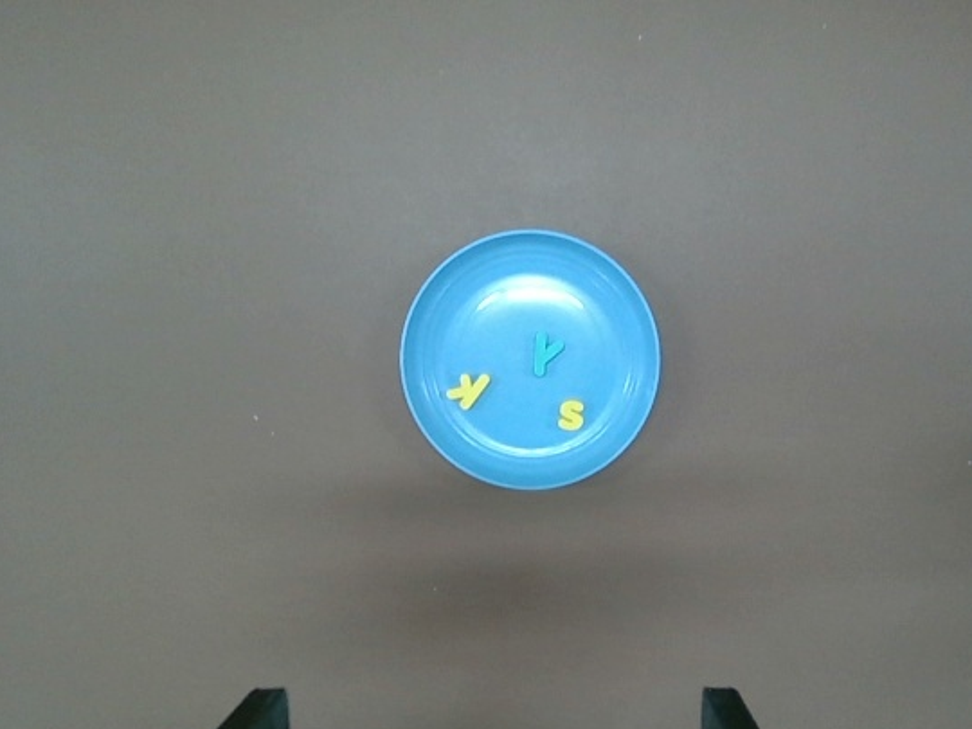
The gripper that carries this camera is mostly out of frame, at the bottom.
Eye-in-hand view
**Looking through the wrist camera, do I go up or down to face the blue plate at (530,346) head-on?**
Up

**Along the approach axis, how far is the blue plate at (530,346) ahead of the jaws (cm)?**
39.6 cm

